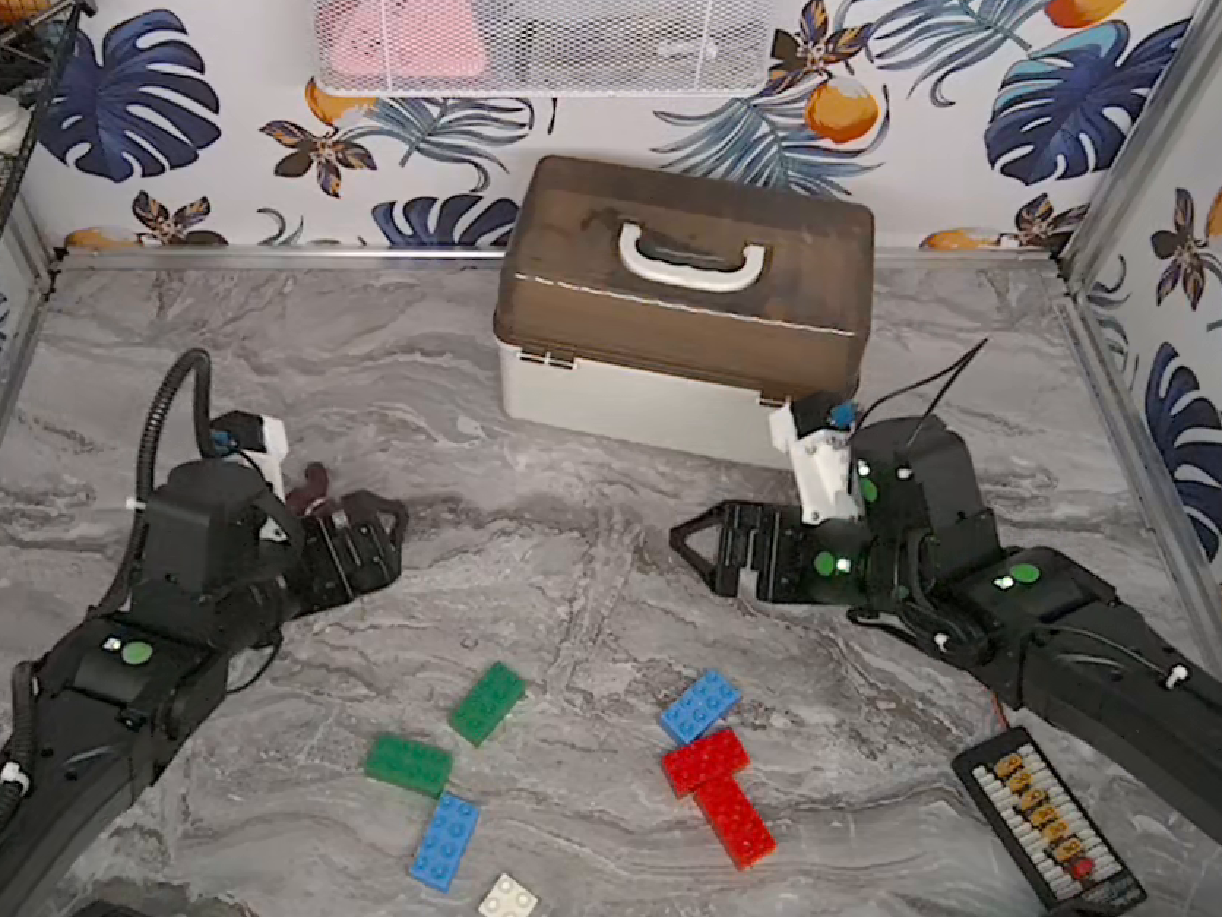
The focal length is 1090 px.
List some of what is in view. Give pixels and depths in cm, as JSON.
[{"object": "black abacus tray", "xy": [1019, 787], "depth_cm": 85.0}, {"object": "white square lego brick", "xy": [509, 904], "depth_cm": 80.1}, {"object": "pink triangle card", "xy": [404, 27], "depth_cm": 89.0}]
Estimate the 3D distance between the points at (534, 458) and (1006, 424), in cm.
47.7
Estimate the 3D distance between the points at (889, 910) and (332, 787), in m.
0.43
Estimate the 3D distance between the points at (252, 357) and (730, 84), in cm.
55.7
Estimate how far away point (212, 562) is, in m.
0.62
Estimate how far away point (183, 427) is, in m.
1.10
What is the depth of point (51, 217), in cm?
124.0
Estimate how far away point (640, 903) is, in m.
0.82
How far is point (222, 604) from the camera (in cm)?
65.6
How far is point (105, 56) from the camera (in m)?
1.07
